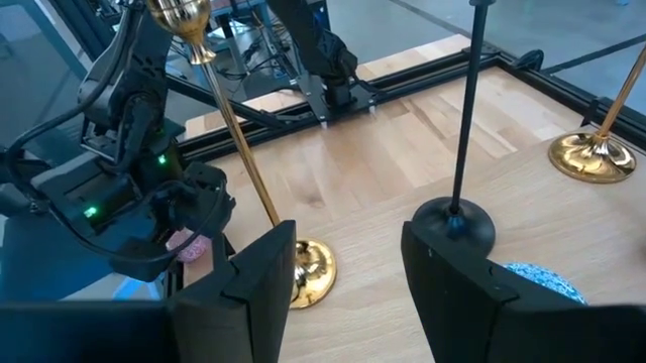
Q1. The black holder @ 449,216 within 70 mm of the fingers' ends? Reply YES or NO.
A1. NO

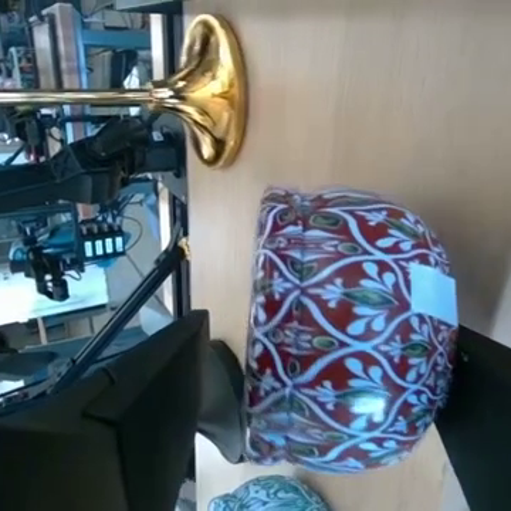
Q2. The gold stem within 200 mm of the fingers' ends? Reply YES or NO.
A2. YES

